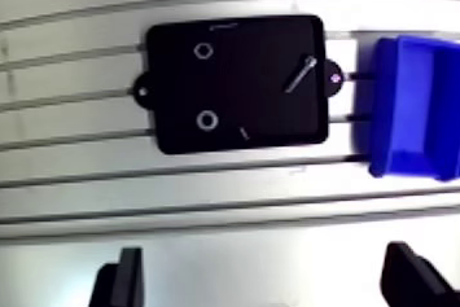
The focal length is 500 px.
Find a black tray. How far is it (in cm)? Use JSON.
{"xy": [259, 61], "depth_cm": 54.0}
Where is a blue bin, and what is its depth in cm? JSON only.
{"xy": [423, 108], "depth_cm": 54.9}
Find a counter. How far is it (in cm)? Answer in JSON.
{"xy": [86, 184], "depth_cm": 61.1}
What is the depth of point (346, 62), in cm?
54.1
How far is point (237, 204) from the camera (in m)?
0.610
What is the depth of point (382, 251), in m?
0.608
